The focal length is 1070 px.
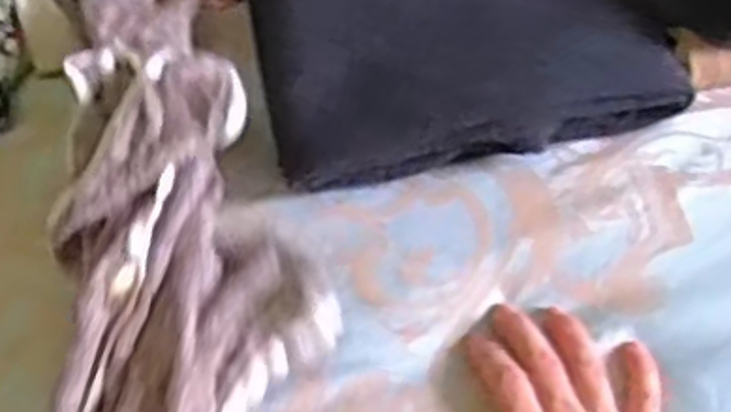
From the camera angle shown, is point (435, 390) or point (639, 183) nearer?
point (435, 390)

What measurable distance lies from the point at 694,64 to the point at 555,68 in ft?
0.35

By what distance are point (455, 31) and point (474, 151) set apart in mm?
79

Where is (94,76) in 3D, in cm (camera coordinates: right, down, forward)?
(-16.5, -7.9, 64.0)

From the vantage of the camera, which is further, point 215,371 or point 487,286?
point 487,286

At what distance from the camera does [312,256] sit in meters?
0.65

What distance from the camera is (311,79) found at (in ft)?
2.17

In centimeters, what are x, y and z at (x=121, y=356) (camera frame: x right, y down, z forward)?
(-13.1, 8.0, 57.3)

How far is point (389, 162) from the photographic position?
64.9cm

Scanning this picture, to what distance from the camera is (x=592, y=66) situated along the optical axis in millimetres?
667

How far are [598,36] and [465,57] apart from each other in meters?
0.09

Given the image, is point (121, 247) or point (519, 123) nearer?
point (121, 247)

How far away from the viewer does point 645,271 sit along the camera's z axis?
2.093 feet

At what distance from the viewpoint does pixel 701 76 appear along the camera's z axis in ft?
2.33

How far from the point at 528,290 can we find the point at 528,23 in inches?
6.84

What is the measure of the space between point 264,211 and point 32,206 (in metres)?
0.14

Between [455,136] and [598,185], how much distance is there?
0.10 m

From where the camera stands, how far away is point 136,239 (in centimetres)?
58.4

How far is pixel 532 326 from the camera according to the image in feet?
2.03

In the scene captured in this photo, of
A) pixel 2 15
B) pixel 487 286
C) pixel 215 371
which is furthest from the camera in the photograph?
pixel 2 15

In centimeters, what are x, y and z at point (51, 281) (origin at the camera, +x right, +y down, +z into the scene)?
(-18.5, 4.4, 62.4)

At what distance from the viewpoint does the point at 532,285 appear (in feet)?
2.09

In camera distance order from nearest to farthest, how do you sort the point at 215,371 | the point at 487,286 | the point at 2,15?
the point at 215,371
the point at 487,286
the point at 2,15
